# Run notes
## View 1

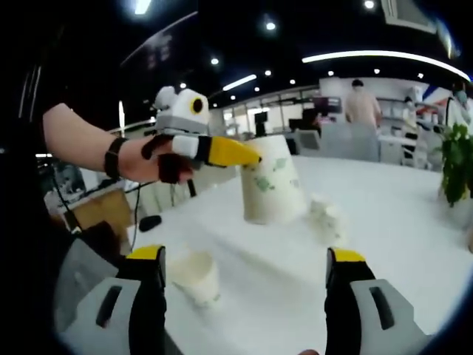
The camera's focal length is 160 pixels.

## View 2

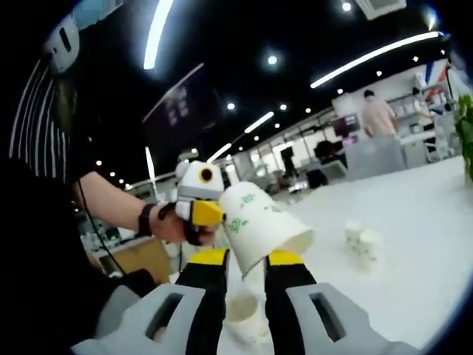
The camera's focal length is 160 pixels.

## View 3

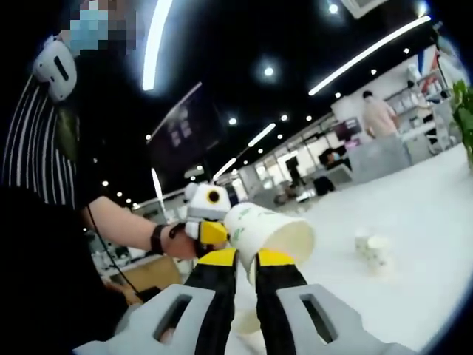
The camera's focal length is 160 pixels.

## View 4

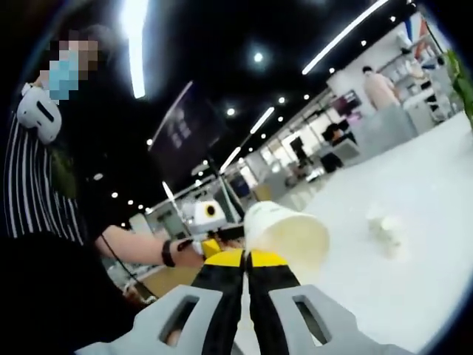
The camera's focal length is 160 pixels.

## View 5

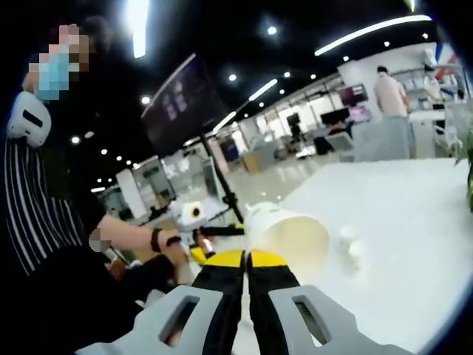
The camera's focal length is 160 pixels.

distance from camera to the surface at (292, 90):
4.833 m.
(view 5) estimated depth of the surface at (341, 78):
3.400 m.
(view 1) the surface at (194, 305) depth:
0.201 m.
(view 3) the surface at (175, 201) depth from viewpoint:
5.770 m.
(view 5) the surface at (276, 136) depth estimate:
5.417 m.
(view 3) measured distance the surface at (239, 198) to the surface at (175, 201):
2.528 m.
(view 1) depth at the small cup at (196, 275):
0.168 m.
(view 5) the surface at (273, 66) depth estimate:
3.160 m.
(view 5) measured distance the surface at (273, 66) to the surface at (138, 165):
5.778 m.
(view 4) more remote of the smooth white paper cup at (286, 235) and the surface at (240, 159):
The surface at (240, 159).
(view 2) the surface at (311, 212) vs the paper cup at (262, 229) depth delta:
0.623 m.
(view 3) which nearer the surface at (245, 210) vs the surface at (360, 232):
The surface at (245, 210).
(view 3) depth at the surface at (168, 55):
1.449 m.
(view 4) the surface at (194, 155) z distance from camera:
0.725 m.
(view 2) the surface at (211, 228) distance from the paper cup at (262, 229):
0.170 m.
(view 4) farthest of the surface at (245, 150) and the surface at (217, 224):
The surface at (245, 150).
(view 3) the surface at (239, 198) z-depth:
5.870 m.
